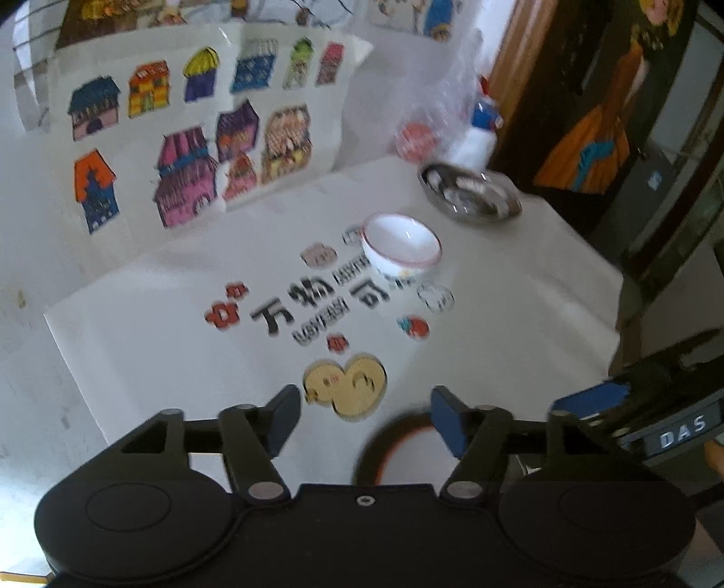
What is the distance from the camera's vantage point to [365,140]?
0.511m

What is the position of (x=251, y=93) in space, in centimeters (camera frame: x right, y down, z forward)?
(-12.2, -23.5, 29.5)

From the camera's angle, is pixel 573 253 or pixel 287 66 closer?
pixel 287 66

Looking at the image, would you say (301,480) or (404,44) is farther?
(404,44)

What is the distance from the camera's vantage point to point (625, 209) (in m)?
1.408

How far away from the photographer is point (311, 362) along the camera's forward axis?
0.922 ft

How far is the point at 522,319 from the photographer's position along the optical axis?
1.230 feet

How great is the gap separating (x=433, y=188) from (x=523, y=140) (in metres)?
0.489

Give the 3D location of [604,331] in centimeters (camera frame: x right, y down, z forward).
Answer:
(33.7, 2.8, 38.9)

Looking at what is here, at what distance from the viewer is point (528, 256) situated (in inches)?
18.31

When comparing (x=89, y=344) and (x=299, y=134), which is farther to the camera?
(x=299, y=134)

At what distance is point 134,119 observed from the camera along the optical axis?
0.691 ft

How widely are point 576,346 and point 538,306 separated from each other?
74 millimetres

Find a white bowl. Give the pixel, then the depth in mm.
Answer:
(402, 247), 383 mm

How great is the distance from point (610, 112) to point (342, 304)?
1.137 m

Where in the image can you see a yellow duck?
[346,389]

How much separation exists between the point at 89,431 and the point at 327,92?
0.463 meters

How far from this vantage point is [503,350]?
0.337 m

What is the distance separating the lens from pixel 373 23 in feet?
1.089
